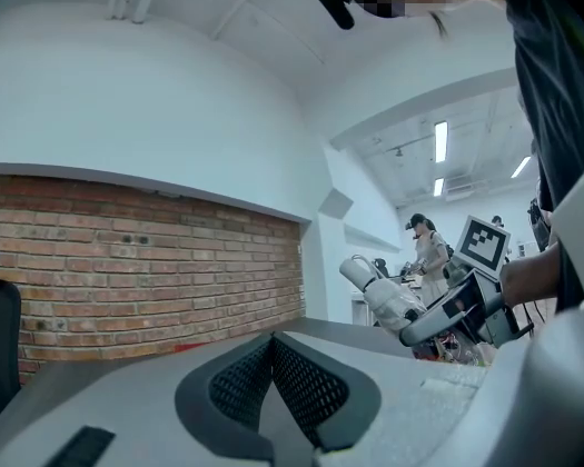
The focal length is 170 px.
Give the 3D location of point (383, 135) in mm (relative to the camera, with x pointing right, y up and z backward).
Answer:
(1584, 1698, -2557)

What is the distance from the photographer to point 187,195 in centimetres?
70.5

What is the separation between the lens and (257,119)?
109.9 cm

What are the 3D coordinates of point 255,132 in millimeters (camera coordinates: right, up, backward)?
(-236, 692, -1046)

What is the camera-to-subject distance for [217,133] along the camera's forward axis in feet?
2.681

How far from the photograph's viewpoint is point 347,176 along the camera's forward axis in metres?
1.531

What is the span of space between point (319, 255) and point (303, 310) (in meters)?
0.450

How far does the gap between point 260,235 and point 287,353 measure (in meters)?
1.016

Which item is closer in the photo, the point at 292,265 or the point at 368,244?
the point at 292,265

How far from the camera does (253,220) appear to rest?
3.461 feet

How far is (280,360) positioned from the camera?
0.086 m

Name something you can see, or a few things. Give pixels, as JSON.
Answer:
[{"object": "person", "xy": [427, 244]}]

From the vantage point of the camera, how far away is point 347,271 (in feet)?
0.955

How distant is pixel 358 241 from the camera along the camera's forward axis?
2.399 m

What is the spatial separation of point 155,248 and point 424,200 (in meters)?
6.813

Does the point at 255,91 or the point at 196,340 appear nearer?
the point at 196,340

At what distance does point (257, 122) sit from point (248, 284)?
3.645 ft

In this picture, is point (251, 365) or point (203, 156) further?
point (203, 156)
